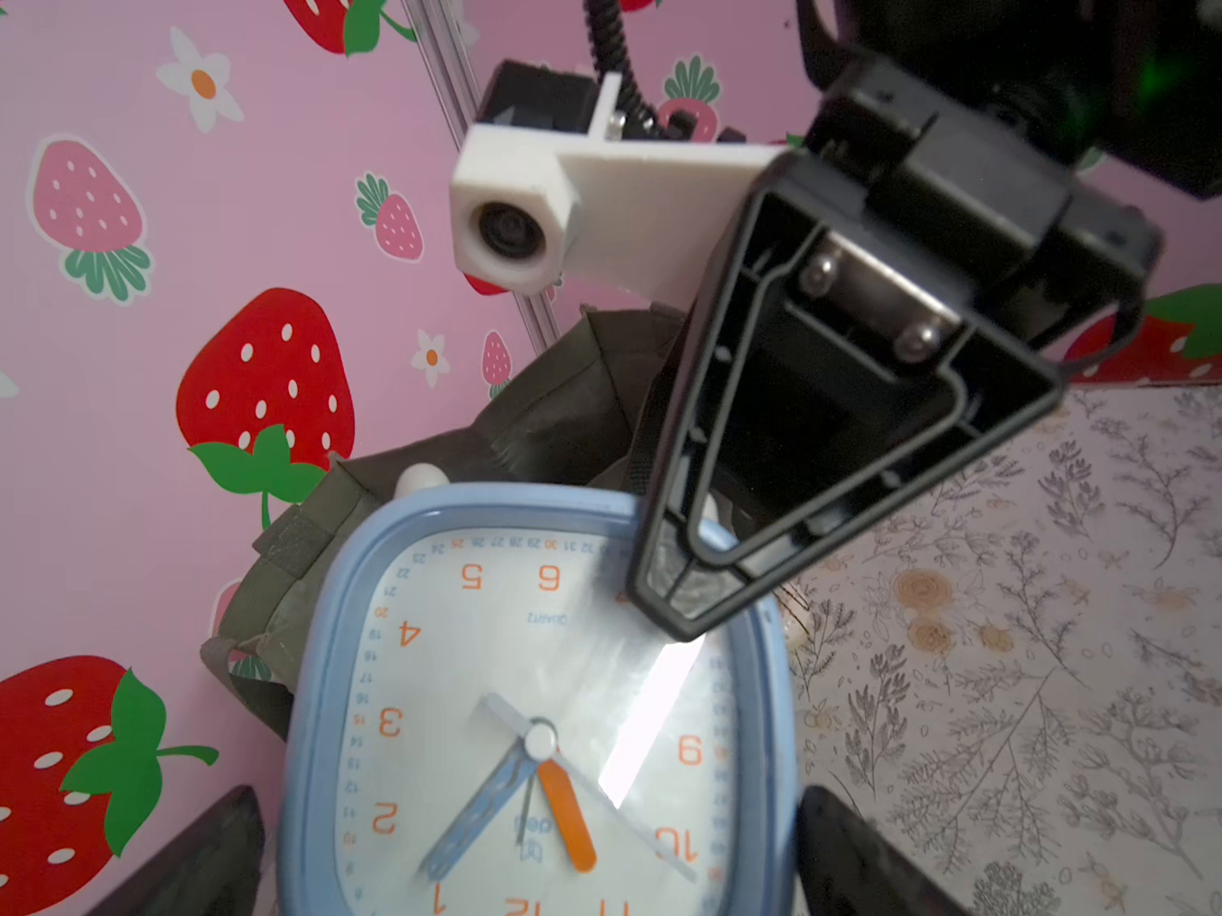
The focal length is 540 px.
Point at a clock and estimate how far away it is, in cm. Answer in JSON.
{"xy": [535, 707], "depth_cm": 10.7}
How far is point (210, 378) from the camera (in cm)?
45.0
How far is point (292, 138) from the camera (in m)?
0.497
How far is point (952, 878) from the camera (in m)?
0.315
